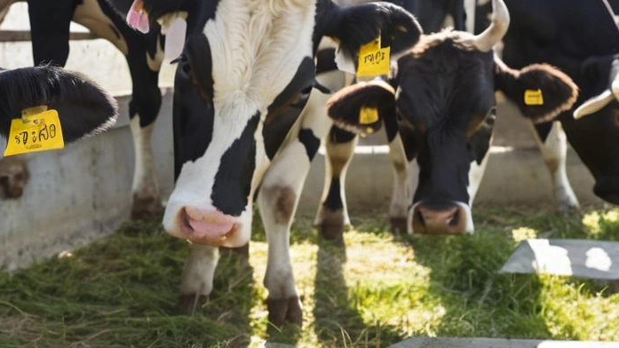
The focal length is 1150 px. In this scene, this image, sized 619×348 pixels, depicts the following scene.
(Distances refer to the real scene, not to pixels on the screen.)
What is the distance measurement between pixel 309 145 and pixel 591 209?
143 inches

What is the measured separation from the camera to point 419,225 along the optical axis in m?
5.61

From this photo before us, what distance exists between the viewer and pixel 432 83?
232 inches

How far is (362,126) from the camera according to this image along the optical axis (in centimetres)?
619

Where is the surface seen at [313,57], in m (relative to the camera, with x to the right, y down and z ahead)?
(0.02, -0.50, 4.96)

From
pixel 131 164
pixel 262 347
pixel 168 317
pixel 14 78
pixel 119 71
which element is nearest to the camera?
pixel 14 78

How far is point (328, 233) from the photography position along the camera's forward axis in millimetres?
6989

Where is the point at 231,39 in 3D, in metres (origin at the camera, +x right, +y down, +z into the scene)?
(-0.32, -0.55, 4.72)

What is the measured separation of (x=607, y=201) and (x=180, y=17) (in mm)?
4037

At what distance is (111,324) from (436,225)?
5.26ft

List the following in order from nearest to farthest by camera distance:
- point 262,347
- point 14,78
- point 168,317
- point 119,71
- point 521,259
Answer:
point 14,78
point 262,347
point 168,317
point 521,259
point 119,71

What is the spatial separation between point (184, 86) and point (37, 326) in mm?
1339

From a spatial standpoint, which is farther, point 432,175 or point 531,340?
point 432,175

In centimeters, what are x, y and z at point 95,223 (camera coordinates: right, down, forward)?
(-136, 31, 726)

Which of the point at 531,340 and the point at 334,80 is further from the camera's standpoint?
the point at 334,80

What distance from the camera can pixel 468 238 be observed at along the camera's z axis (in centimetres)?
680

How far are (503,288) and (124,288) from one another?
1.93m

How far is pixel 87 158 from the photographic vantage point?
285 inches

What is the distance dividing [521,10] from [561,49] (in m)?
0.42

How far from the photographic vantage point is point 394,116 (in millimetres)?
6667

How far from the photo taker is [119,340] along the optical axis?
503cm

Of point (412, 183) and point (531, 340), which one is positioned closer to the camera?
point (531, 340)

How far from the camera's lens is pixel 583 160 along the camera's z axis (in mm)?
7986
